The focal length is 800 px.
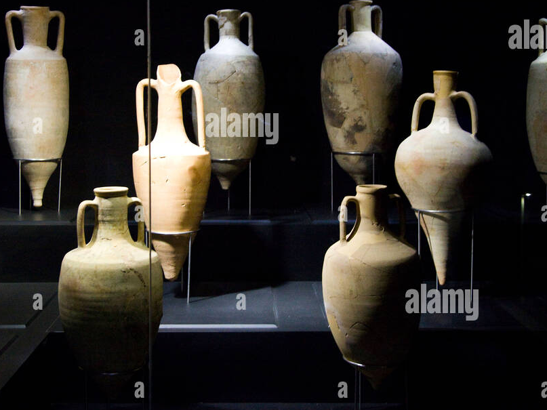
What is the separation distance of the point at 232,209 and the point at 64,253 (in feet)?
2.77

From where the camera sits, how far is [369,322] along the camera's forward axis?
271 centimetres

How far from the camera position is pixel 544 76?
9.68ft

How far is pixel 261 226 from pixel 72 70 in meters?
1.11

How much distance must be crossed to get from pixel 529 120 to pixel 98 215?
1601mm

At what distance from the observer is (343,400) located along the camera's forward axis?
2.65 metres

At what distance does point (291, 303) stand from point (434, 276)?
558 mm

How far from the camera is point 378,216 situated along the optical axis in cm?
279

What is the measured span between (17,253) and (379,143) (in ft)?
5.09

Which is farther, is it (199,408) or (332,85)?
(332,85)

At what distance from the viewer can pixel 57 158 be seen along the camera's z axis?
3388 mm

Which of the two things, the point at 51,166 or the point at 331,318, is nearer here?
the point at 331,318

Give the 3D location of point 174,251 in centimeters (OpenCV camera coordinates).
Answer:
(-40, 19, 323)

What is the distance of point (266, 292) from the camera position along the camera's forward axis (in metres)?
3.21

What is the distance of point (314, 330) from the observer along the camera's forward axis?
2867mm

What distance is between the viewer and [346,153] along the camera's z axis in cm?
348

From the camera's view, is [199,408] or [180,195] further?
[180,195]

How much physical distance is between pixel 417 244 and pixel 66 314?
128cm

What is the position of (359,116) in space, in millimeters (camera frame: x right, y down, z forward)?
(367, -379, 3425)

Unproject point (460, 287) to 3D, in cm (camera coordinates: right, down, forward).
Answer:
(69, 30, 301)

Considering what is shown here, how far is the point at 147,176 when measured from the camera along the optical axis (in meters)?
3.15
